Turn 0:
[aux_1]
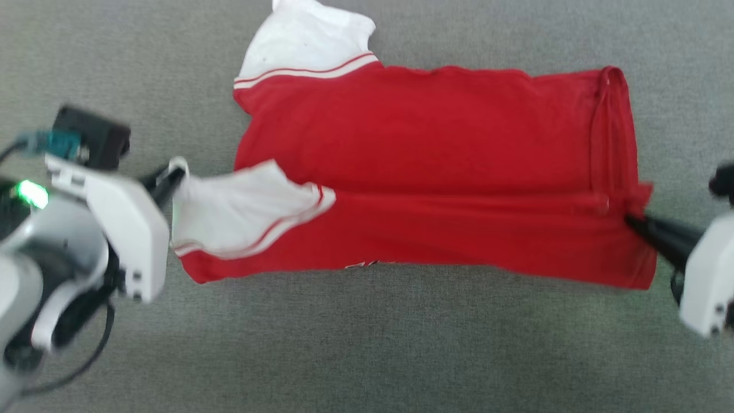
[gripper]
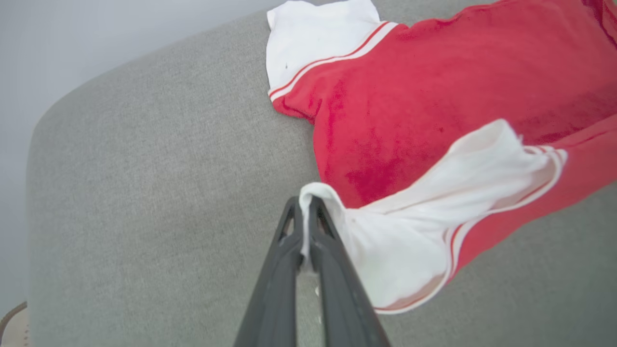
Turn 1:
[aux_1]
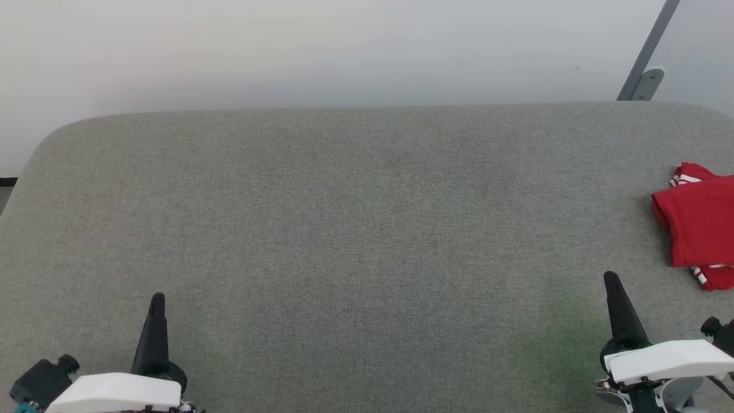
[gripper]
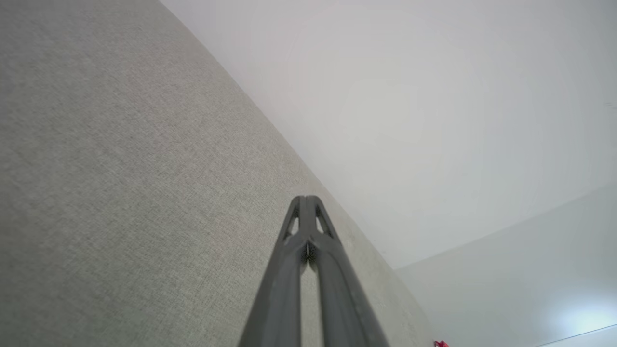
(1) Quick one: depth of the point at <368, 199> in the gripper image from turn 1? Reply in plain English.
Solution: It's 71 cm away.
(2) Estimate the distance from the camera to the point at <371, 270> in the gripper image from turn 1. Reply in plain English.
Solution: Around 41 cm.
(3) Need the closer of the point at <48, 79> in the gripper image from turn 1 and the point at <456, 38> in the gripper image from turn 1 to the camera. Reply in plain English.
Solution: The point at <48, 79> in the gripper image from turn 1 is closer.
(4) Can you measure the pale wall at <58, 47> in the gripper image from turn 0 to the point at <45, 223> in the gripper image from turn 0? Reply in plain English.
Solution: 30 cm
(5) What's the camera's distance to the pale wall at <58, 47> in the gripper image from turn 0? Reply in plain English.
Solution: 37 cm, roughly.
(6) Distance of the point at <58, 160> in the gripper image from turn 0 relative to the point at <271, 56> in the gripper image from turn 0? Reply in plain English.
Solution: 30 cm
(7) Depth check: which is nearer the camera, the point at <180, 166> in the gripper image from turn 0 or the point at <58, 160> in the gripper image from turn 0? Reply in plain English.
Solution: It's the point at <180, 166> in the gripper image from turn 0.
